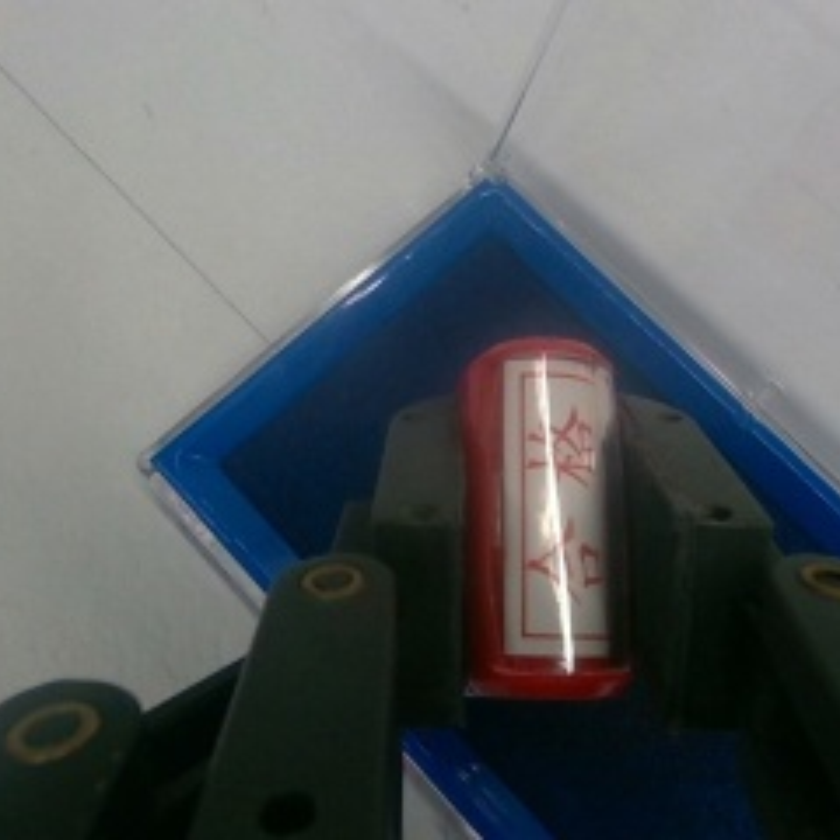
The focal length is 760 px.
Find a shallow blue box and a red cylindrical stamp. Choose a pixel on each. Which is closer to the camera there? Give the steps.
Shallow blue box: pixel (554, 768), depth ≈ 12.0 cm
Red cylindrical stamp: pixel (537, 400), depth ≈ 9.0 cm
Depths: 9.0 < 12.0
Closer: red cylindrical stamp
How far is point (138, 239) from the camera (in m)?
0.157
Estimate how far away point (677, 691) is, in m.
0.075
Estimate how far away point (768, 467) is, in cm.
13.2
